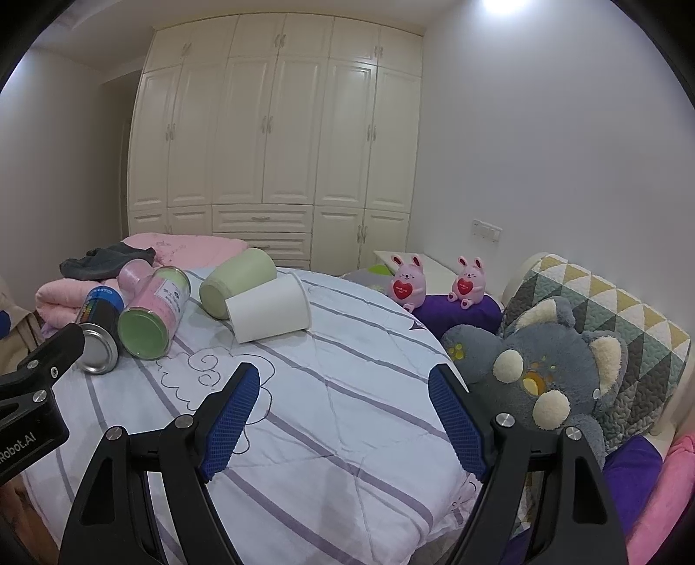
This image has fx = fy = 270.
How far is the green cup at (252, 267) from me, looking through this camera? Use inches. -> 14.1 in
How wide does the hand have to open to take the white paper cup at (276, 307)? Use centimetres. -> 5.9 cm
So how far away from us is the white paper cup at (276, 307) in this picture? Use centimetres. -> 28.6 cm
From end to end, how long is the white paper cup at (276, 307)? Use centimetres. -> 8.8 cm
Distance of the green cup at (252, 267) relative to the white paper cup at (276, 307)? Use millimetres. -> 105 mm
